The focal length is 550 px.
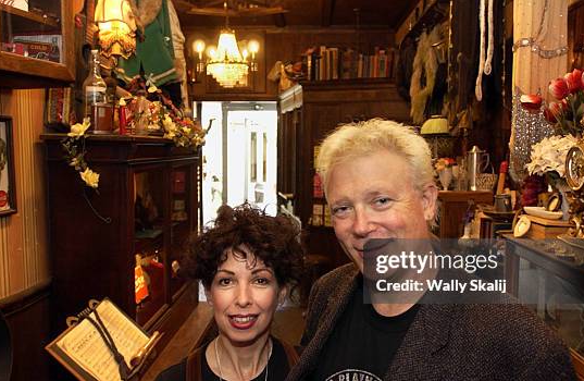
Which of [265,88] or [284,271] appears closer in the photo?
[284,271]

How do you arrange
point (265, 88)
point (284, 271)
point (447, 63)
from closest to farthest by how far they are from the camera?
point (284, 271)
point (447, 63)
point (265, 88)

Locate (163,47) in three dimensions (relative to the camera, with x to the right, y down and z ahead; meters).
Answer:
(-0.75, -0.84, 3.27)

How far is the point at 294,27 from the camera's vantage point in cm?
665

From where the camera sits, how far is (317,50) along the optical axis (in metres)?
5.83

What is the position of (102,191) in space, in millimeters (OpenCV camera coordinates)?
(-785, 2, 2312)

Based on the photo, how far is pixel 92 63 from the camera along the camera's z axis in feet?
7.93

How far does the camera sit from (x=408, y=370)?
2.73 feet

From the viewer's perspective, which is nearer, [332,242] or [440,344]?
[440,344]

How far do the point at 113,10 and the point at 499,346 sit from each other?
2.34 m

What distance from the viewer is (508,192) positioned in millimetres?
2529

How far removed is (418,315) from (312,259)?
14.4 ft

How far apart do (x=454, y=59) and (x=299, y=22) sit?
3.72 m

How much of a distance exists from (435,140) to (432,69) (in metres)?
0.87

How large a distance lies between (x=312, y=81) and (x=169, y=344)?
3.38 meters

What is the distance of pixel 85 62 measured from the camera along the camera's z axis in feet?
8.53

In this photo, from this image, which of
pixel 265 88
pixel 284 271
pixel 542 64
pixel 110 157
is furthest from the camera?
pixel 265 88

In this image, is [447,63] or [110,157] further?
[447,63]

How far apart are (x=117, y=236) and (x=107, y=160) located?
32cm

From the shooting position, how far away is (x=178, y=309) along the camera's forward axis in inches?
120

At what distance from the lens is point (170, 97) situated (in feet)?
12.3

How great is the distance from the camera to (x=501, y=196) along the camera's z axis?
2300mm

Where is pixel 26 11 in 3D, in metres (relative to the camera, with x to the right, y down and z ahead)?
(-0.73, -0.49, 1.55)
